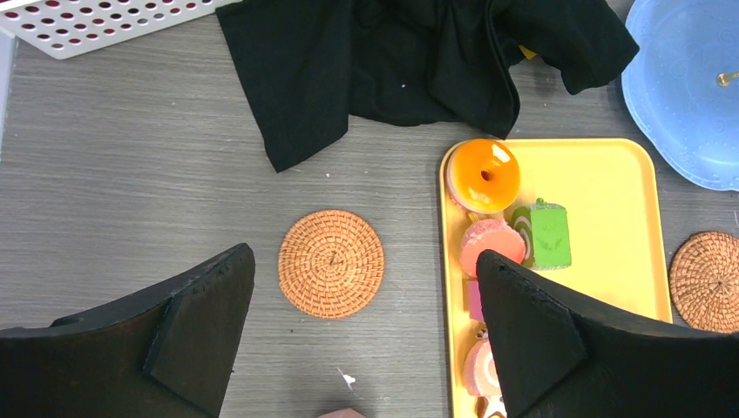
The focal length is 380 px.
Q: Drag the orange donut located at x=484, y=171 horizontally toward the nearest side edge of the frame. Which of its sides is at the front, right or left?
A: right
Q: Looking at this photo's reflection in a mirror, which side of the picture is the orange donut on, right or left?
A: left
Q: If I flick the green cube located at x=539, y=218 sideways toward whichever left-or-right border of the image is closest, does it go right or left?
A: right
